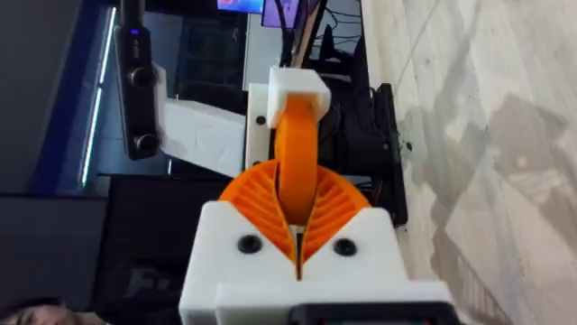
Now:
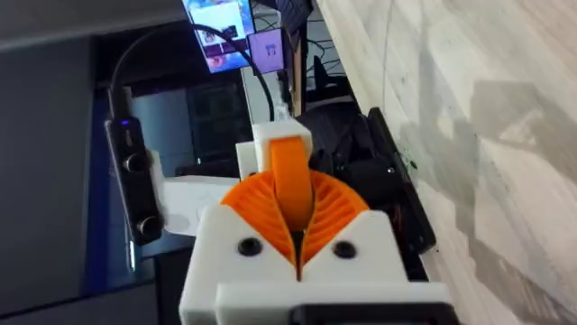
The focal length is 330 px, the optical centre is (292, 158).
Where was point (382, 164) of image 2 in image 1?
[378, 139]
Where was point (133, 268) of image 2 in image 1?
[84, 183]
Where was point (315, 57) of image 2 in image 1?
[328, 26]
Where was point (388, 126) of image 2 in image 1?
[394, 105]
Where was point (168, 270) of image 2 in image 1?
[122, 192]
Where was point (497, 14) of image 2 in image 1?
[555, 13]
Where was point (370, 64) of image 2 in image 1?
[395, 39]
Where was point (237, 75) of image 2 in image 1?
[242, 20]
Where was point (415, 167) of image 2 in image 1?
[409, 149]
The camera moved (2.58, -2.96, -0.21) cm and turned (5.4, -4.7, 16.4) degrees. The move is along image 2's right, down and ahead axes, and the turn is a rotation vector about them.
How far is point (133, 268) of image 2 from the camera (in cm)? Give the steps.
In image 1: (84, 183)
Lens distortion: small
Without the rotation = (84, 183) rotated by (-5.4, 4.7, -16.4) degrees = (135, 265)
Shift in y = 265 - 268 = -3 px, too small to triangulate
Depth by eye ≈ 215.0 cm
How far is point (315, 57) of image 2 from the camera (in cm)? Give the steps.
In image 1: (328, 26)
Lens distortion: small
Without the rotation = (328, 26) rotated by (-5.4, 4.7, -16.4) degrees = (320, 51)
Shift in y = 51 - 57 = -6 px, too small to triangulate
Depth by eye ≈ 189.1 cm
